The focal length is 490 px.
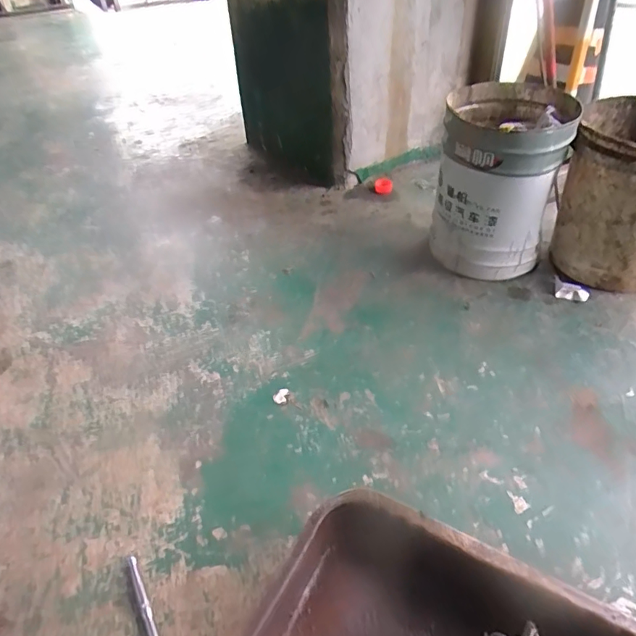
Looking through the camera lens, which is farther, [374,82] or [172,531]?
[374,82]

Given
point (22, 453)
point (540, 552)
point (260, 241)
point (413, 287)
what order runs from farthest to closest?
1. point (260, 241)
2. point (413, 287)
3. point (22, 453)
4. point (540, 552)

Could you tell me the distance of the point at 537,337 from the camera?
928mm

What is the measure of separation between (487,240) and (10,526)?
976 millimetres

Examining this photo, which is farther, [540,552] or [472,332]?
[472,332]

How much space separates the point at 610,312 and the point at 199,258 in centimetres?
90.5

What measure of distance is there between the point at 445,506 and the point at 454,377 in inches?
9.50

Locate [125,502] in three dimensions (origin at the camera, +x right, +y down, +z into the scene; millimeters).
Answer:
(-296, 284, 749)

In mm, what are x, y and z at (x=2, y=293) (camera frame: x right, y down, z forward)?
(-780, -60, 1203)

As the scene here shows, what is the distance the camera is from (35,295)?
3.949 ft

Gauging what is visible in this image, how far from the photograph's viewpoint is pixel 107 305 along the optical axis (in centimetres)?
109.7

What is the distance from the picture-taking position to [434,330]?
0.940 metres

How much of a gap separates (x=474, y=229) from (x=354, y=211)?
0.438m

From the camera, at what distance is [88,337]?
3.365ft

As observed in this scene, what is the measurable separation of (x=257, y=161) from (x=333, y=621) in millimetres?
1361

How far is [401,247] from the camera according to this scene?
4.108 ft

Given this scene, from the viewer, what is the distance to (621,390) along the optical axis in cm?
83.4

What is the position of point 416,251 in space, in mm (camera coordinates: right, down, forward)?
(246, -166, 1220)

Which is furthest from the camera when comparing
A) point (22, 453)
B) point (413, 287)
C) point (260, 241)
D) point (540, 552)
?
point (260, 241)

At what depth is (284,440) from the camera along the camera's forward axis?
31.49 inches

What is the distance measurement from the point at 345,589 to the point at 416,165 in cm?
117.1

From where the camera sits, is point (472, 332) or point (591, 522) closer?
point (591, 522)

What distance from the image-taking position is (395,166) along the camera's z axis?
4.708 feet
